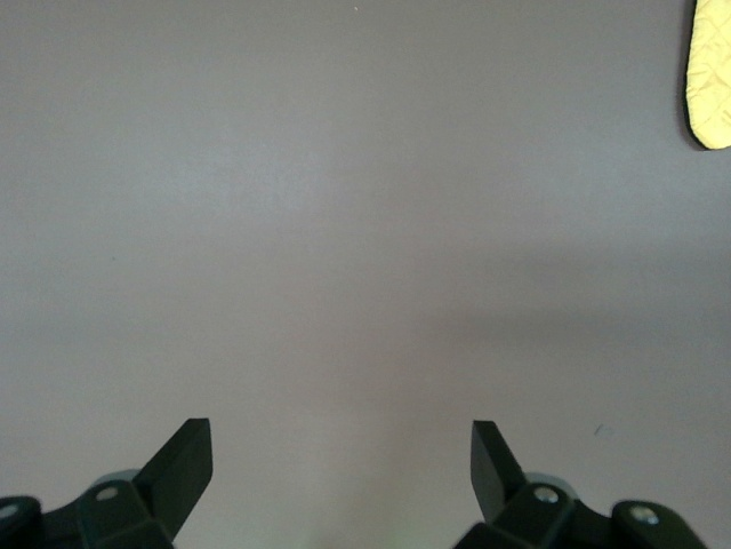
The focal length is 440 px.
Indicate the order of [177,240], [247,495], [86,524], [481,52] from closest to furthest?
1. [86,524]
2. [481,52]
3. [177,240]
4. [247,495]

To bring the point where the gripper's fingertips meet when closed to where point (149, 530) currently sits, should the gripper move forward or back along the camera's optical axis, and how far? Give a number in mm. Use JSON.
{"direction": "back", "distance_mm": 76}

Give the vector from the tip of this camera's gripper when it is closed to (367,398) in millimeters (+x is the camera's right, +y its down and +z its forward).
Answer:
(8, 114, 492)

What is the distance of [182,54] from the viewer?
1.946 feet

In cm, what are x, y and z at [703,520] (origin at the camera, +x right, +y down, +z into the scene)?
(50.4, 36.4, 66.5)

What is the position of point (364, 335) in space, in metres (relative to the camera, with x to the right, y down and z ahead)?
(-0.006, 0.081, 0.641)

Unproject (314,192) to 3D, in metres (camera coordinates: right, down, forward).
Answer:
(-0.075, -0.120, 0.612)

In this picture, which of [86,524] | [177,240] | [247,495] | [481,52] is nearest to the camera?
[86,524]

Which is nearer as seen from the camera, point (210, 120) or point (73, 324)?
point (210, 120)

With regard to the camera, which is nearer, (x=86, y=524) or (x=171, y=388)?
(x=86, y=524)

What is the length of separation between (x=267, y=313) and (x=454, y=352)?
0.902 ft

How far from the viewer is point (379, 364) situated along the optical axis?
0.647 m

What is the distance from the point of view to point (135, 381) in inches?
26.27

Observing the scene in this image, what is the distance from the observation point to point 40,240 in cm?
64.0

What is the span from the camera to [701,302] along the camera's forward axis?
0.616m

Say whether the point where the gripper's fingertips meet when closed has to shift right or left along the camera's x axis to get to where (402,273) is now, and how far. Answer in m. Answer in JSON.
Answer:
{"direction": "right", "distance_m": 0.057}

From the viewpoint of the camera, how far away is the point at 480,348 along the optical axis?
638 millimetres

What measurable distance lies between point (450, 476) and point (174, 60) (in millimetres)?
715

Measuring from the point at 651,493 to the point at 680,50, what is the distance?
24.63 inches

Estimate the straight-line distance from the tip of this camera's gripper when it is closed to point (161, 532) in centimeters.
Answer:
7.6

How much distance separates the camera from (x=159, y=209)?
2.053 ft

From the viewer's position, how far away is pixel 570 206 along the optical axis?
603 millimetres

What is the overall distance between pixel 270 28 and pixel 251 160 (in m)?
0.175

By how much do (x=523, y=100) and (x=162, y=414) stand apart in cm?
69.1

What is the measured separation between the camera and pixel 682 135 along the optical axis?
1.916ft

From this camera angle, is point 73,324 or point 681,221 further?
point 73,324

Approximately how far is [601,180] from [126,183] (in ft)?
2.163
